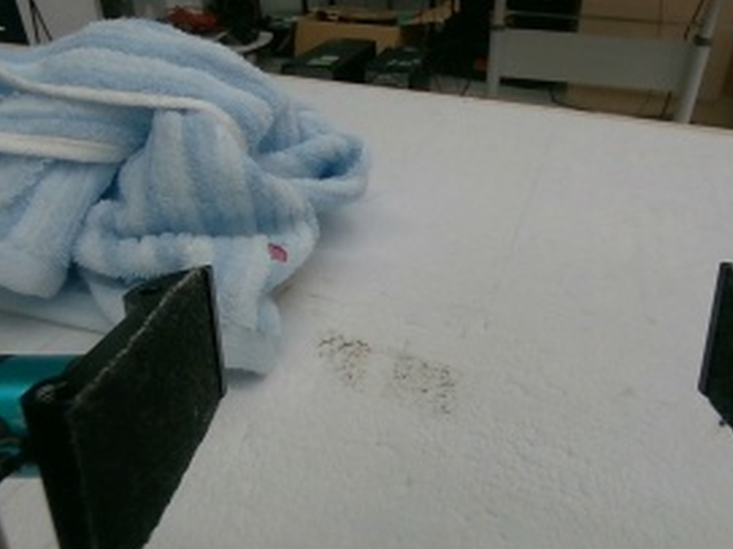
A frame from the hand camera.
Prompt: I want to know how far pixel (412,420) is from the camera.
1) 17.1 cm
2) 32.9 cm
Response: 1

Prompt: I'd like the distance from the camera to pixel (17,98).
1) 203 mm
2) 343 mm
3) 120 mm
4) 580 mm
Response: 1

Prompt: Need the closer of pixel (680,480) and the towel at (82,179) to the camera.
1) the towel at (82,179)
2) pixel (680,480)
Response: 2

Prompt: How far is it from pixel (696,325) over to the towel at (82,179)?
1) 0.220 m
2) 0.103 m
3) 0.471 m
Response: 1

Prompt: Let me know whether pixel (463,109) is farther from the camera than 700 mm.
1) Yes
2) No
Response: 2

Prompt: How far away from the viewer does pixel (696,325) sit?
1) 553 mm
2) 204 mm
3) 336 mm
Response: 2

